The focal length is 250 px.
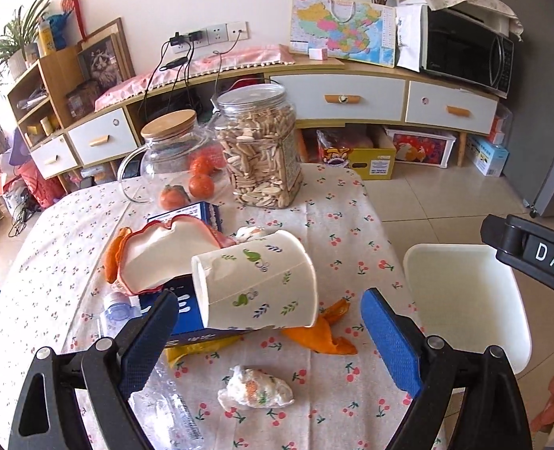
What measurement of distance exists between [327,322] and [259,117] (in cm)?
22.0

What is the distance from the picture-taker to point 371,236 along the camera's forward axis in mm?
289

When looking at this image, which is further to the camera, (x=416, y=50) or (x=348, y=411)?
(x=416, y=50)

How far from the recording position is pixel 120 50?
0.738 m

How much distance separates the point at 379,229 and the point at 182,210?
0.262 metres

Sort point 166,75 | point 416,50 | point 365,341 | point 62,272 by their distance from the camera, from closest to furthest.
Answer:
1. point 365,341
2. point 62,272
3. point 416,50
4. point 166,75

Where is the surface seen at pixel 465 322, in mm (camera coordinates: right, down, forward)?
(388, 198, 362)

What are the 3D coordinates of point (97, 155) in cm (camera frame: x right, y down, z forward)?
(-80.3, -31.7, 85.0)

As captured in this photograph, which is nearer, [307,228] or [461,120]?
[307,228]

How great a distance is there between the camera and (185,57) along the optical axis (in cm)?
73.9

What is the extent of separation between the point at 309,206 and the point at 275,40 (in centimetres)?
87.4

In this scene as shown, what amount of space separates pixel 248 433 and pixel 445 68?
0.998 metres

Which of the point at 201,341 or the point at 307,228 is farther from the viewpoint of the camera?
the point at 307,228

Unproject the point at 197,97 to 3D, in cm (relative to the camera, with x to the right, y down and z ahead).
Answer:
(-31.0, -50.2, 83.2)

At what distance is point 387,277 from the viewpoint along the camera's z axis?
246 mm

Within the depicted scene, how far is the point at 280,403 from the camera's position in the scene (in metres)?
0.152

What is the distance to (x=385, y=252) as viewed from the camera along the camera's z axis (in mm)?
270

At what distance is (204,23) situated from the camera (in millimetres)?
729

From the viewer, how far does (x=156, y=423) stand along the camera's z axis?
148mm

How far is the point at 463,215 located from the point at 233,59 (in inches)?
38.17

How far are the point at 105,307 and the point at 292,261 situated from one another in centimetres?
20.3

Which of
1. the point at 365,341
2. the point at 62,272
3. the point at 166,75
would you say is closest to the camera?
the point at 365,341

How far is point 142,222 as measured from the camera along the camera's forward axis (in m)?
0.342
